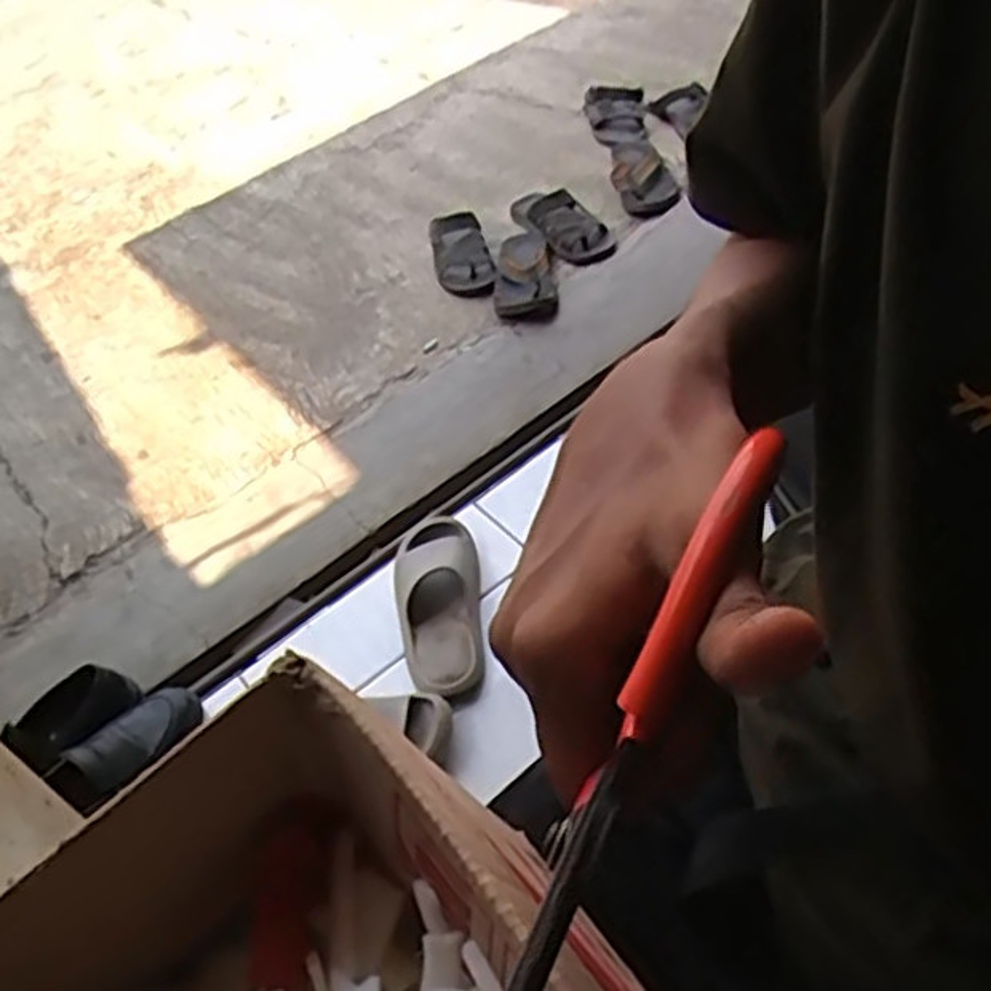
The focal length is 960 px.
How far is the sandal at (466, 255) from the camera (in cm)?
179.9
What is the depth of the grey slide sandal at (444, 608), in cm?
125.0
